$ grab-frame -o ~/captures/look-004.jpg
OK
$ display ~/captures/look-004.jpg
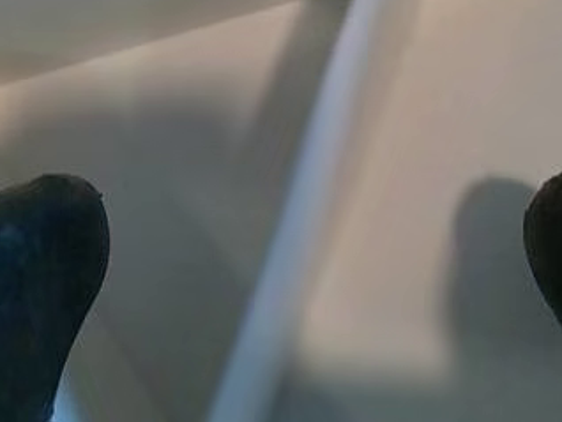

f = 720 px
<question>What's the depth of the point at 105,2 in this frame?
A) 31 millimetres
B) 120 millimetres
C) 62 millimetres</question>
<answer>B)</answer>
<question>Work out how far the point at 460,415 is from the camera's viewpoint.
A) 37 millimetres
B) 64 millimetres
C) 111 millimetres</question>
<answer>C)</answer>
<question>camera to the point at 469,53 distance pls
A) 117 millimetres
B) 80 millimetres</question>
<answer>A)</answer>
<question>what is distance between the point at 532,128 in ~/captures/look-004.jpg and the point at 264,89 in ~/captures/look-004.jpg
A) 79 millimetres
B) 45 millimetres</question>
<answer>B)</answer>
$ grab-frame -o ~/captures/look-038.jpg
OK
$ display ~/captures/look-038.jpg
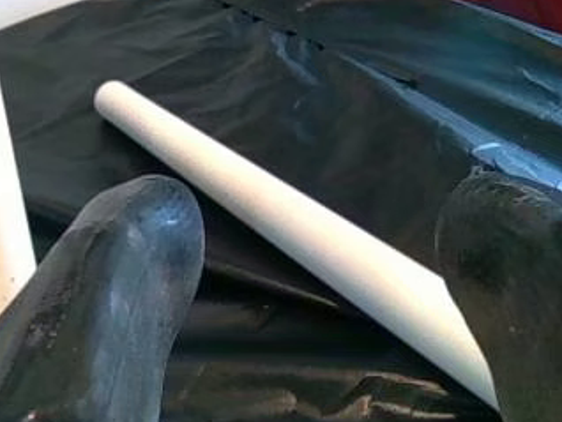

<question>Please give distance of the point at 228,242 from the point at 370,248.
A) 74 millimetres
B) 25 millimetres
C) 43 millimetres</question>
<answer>A)</answer>
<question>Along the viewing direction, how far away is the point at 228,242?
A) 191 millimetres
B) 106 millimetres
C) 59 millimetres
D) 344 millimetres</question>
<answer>D)</answer>
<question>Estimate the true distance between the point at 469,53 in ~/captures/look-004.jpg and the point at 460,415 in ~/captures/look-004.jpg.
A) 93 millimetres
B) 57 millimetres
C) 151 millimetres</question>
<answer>B)</answer>
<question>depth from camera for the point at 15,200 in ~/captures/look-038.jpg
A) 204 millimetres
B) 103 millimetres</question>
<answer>A)</answer>
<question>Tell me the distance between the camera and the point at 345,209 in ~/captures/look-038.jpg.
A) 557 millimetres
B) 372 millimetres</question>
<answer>B)</answer>
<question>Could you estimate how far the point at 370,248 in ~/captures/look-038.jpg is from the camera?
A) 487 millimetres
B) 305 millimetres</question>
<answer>B)</answer>
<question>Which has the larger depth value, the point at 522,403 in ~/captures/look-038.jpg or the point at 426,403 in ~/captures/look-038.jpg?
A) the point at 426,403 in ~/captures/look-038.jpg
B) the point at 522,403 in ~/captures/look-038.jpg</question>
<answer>A)</answer>
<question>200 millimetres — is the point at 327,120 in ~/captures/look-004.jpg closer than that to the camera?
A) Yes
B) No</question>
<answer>A)</answer>
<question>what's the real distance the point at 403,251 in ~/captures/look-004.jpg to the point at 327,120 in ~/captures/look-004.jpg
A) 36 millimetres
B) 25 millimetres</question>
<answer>B)</answer>
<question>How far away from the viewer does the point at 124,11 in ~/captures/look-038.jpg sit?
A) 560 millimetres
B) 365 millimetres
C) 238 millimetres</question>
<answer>A)</answer>
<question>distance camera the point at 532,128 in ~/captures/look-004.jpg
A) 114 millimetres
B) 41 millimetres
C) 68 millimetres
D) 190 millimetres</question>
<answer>A)</answer>
